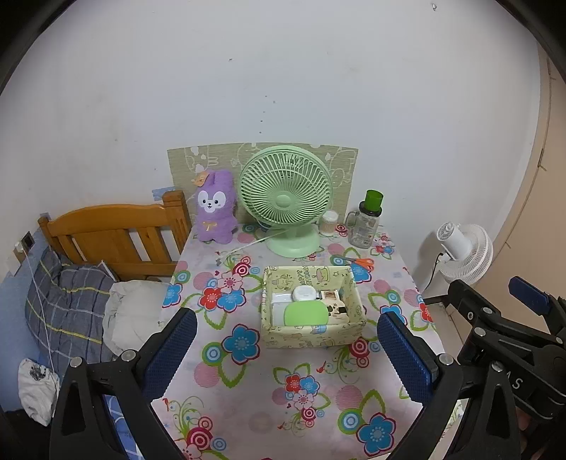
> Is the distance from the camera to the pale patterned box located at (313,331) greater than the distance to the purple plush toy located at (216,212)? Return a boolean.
false
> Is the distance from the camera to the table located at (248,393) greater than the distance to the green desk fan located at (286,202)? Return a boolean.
false
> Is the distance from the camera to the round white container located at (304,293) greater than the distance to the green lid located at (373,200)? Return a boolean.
false
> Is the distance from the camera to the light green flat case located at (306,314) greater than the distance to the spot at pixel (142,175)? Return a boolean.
false
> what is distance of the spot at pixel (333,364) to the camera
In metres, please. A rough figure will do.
0.40
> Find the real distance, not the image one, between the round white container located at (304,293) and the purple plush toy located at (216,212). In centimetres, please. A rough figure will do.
35
